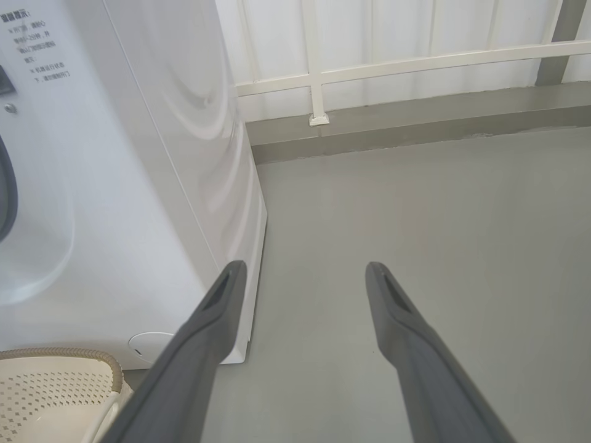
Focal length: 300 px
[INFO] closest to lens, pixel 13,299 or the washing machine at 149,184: The washing machine at 149,184.
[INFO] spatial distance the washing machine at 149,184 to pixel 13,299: 303 mm.
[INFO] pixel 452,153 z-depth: 1011 mm.
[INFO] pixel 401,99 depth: 1245 mm.
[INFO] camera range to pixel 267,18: 1065 mm.
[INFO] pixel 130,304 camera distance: 390 mm.
